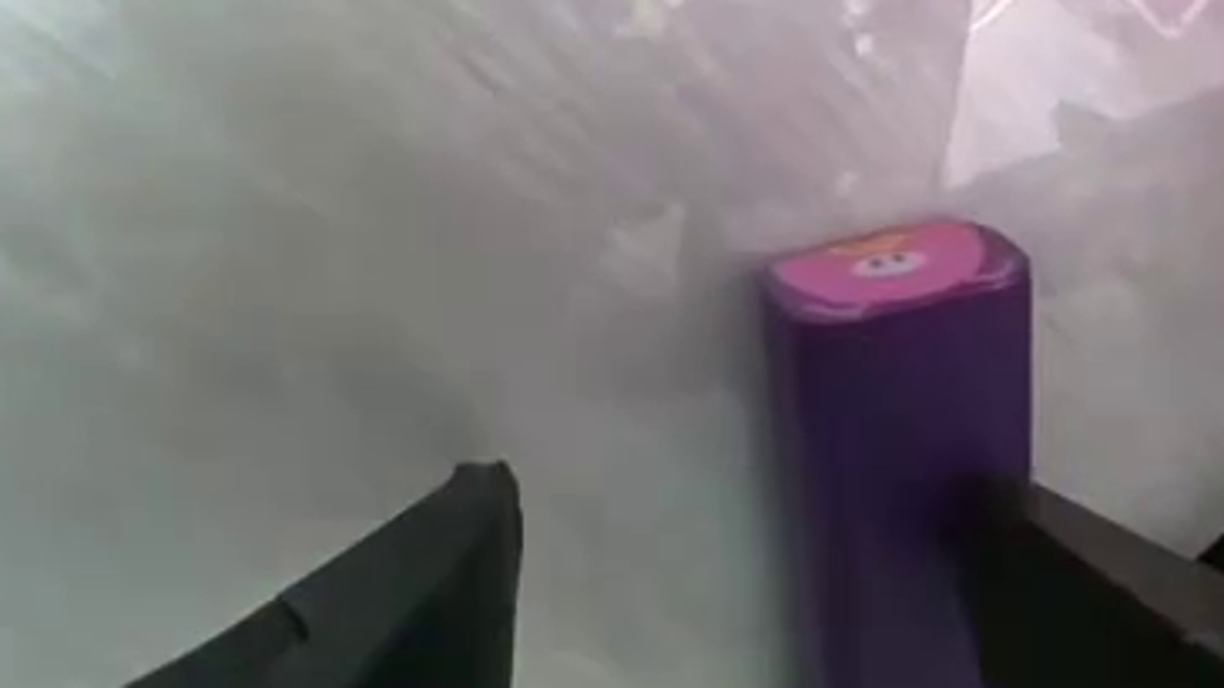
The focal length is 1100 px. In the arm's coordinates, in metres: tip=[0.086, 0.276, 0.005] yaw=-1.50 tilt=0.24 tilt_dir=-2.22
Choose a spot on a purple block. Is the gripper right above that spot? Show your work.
Purple block: at (900, 303)
Going straight down, the gripper lands at: (724, 428)
Gap right in the image: about 0.013 m
Gap up in the image: about 0.022 m
Image right, in the arm's axes = (cos(yaw), sin(yaw)) = (cos(-1.50), sin(-1.50)) = (0.071, -0.997)
Image up, in the arm's axes = (-sin(yaw), cos(yaw)) = (0.997, 0.071)
Move = gap right * image right + gap up * image up = 0.013 * (0.071, -0.997) + 0.022 * (0.997, 0.071) = (0.023, -0.011) m
New position = tip + move = (0.086, 0.276) + (0.023, -0.011) = (0.109, 0.265) m
Distance to move = sqrt(0.023^2 + (-0.011)^2) = 0.025 m
Lined up (within 0.02 m)? 0.025 >= 0.02, so no
